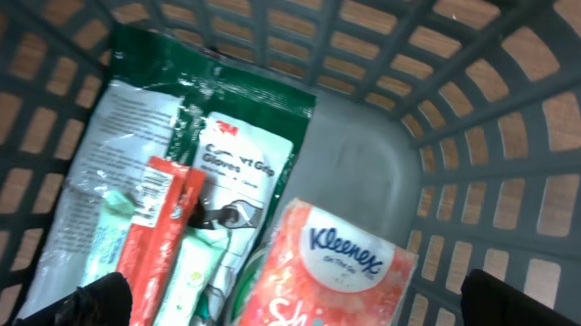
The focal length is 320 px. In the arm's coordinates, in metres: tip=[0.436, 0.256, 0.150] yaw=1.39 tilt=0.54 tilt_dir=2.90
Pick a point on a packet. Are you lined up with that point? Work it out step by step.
Packet: pixel (322, 307)
Where the gripper would land: (292, 274)
Gap right in the picture ≈ 0.011 m
Gap up in the picture ≈ -0.013 m
Picture right, in the arm's axes = (cos(yaw), sin(yaw)) = (cos(1.39), sin(1.39)) = (0.180, 0.984)
Picture up, in the arm's axes = (-sin(yaw), cos(yaw)) = (-0.984, 0.180)
Move = gap right × picture right + gap up × picture up = 0.011 × (0.180, 0.984) + (-0.013) × (-0.984, 0.180) = (0.015, 0.008) m
Target = tip + move = (0.436, 0.256) + (0.015, 0.008) = (0.451, 0.264) m
Distance to move = √(0.015² + 0.008²) = 0.017 m
Lined up (within 0.02 m)? 0.017 < 0.02, so yes
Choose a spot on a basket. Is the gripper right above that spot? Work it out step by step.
Basket: pixel (459, 82)
Where the gripper would land: (292, 274)
Gap right in the picture ≈ 0.079 m
Gap up in the picture ≈ 0.084 m
Picture right, in the arm's axes = (cos(yaw), sin(yaw)) = (cos(1.39), sin(1.39)) = (0.180, 0.984)
Picture up, in the arm's axes = (-sin(yaw), cos(yaw)) = (-0.984, 0.180)
Move = gap right × picture right + gap up × picture up = 0.079 × (0.180, 0.984) + 0.084 × (-0.984, 0.180) = (-0.068, 0.093) m
Target = tip + move = (0.436, 0.256) + (-0.068, 0.093) = (0.368, 0.349) m
Distance to move = √((-0.068)² + 0.093²) = 0.115 m
Lined up (within 0.02 m)? 0.115 ≥ 0.02, so no
